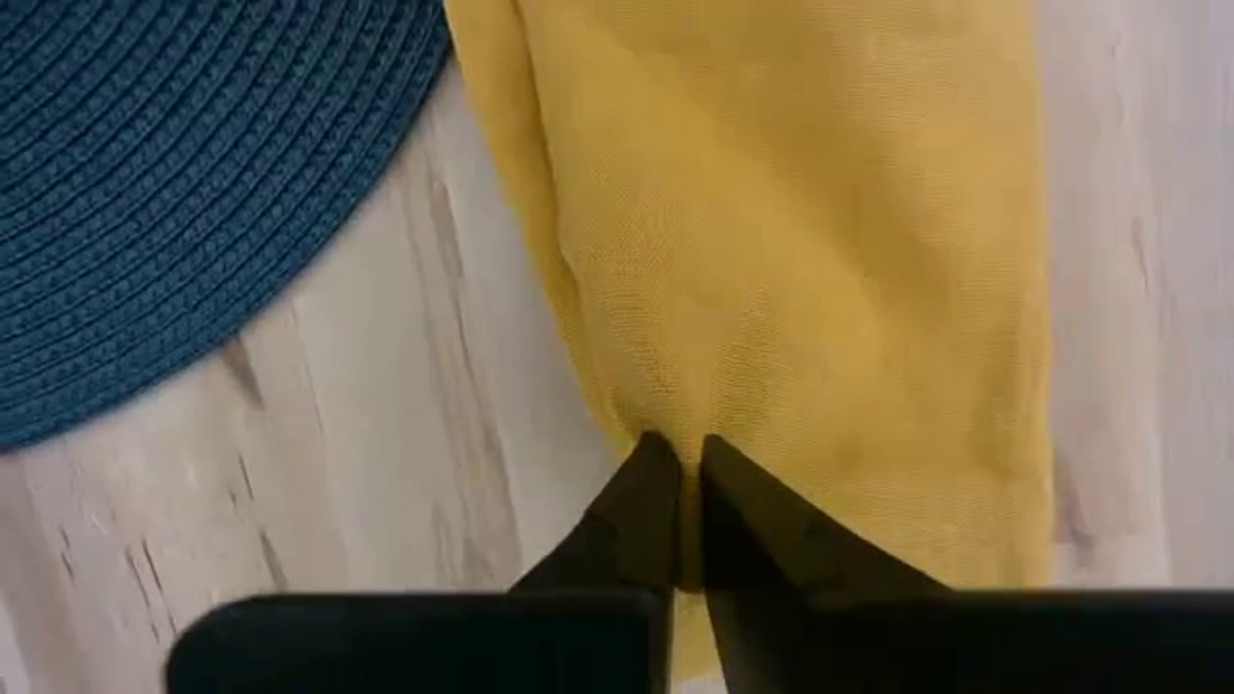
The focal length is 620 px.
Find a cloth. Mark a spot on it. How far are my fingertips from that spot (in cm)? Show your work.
Where the fingertips would meet: pixel (682, 457), depth ≈ 10.9 cm
Cloth: pixel (764, 153), depth ≈ 13.6 cm
Ahead = object depth - fingertip depth = 13.6 - 10.9 = 2.7 cm
Right of the fingertips ≈ 2.1 cm
Down from the fingertips ≈ -6.2 cm
Straight-line distance = sqrt(ahead^2 + right^2 + down^2) = sqrt(2.7^2 + 2.1^2 + (-6.2)^2) = 7.1 cm
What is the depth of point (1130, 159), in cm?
15.7
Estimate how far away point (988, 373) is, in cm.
14.7
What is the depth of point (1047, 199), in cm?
15.7
